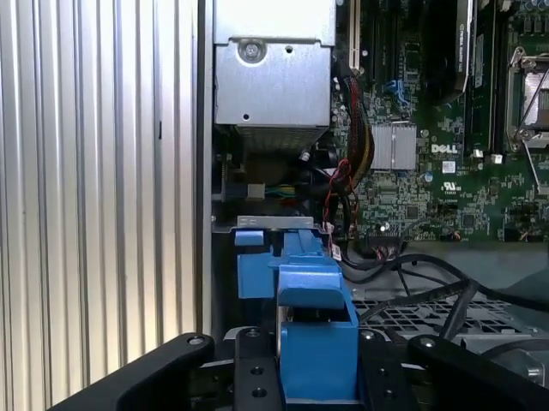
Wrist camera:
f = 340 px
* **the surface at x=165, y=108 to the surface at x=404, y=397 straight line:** 34 centimeters
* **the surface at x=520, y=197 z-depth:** 34 centimeters
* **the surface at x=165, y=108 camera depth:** 35 centimeters
